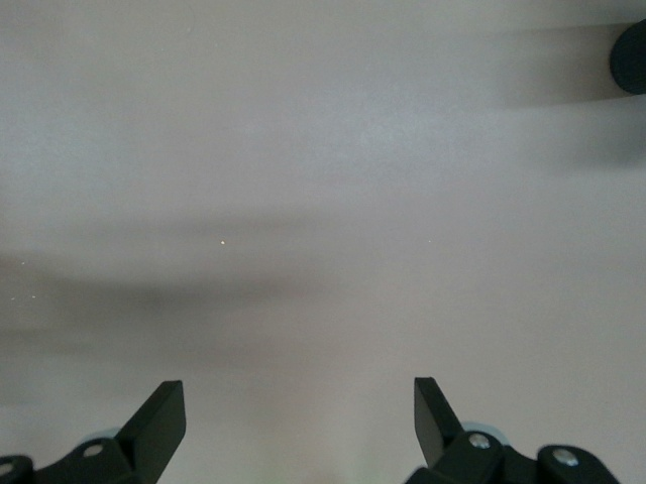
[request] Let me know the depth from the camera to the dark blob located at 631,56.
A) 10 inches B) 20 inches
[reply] B) 20 inches
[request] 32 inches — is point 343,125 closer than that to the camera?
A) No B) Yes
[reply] B) Yes
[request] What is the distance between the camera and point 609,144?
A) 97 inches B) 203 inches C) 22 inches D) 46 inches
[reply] C) 22 inches
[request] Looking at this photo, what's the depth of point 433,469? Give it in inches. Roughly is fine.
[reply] 3 inches.
